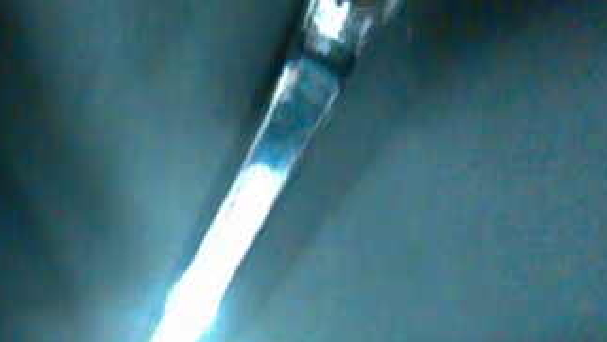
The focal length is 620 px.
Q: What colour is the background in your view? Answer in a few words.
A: Dull blue-grey or teal
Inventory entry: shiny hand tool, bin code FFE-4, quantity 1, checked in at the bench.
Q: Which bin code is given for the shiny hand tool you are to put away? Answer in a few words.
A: FFE-4
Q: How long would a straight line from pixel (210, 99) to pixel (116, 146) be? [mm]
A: 23
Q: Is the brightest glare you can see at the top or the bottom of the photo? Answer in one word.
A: Bottom
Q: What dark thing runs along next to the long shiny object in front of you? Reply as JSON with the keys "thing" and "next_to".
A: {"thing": "shadow", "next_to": "long shiny object"}
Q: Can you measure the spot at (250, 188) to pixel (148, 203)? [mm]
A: 26
